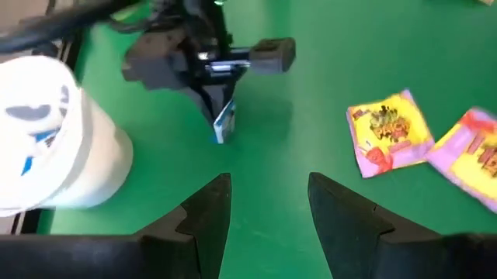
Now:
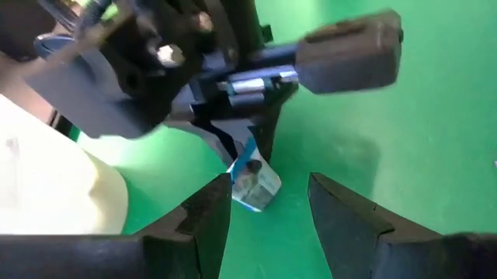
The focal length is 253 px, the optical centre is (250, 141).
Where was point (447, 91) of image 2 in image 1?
[329, 73]
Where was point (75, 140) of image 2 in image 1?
hidden
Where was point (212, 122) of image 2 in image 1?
[200, 85]
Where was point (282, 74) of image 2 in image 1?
[241, 63]
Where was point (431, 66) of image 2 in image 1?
[322, 58]
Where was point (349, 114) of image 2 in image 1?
[277, 85]
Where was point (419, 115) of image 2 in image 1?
[314, 86]
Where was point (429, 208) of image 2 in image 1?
[314, 133]
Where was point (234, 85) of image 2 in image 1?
[213, 67]
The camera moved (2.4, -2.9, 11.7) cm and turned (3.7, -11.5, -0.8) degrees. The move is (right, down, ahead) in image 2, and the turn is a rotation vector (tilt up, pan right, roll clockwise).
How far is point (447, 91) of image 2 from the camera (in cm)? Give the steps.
In image 1: (329, 73)
Lens distortion: small
With the camera's turn undone = (329, 73) rotated by (-3.7, 11.5, 0.8) degrees = (388, 87)
Parallax in x = 388 - 447 = -59 px
Pixels from centre = 388 - 250 = 138 px
Depth = (focal length * move right - pixels from centre * move ahead) / parallax = (253 * 2.4 - 138 * 11.7) / (-59) = (607.2 - 1614.6) / (-59) = -1007.4 / (-59) = 17.1 cm
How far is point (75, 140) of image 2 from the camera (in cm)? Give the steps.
In image 1: hidden, so can't triangulate
Estimated depth ≈ 29.0 cm
